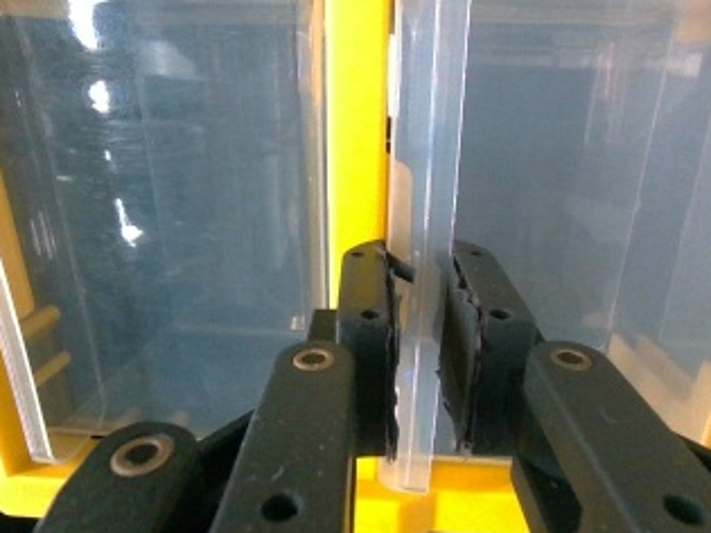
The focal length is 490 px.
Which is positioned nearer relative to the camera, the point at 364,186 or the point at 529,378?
the point at 529,378

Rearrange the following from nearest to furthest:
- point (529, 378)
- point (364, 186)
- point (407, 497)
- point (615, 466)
point (615, 466), point (529, 378), point (364, 186), point (407, 497)

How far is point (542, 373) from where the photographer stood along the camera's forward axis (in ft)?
0.224

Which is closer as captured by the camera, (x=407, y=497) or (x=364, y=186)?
(x=364, y=186)

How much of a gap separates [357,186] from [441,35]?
1.22 inches

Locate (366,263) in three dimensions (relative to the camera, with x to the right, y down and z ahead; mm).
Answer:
(2, -1, 85)

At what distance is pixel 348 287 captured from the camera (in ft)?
0.259

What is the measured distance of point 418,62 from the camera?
0.258 ft

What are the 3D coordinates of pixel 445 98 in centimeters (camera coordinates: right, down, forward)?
(1.5, -2.7, 8.0)

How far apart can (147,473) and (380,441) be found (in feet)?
0.120

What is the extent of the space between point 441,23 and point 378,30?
0.039 feet

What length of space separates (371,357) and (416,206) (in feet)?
0.092

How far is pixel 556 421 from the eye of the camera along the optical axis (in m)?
0.063

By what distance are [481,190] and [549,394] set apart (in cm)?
10.2

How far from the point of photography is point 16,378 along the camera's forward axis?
0.110 metres

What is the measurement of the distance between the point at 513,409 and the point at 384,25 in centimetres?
6.6

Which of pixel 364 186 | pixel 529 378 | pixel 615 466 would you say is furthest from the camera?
pixel 364 186

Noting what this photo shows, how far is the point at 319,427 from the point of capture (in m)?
0.059

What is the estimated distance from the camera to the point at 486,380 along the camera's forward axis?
77 millimetres

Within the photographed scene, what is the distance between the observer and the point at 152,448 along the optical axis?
62 millimetres

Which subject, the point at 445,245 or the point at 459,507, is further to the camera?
the point at 459,507

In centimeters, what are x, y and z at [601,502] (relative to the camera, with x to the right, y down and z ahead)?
(2.6, 2.5, 5.1)

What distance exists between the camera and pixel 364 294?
0.077 metres
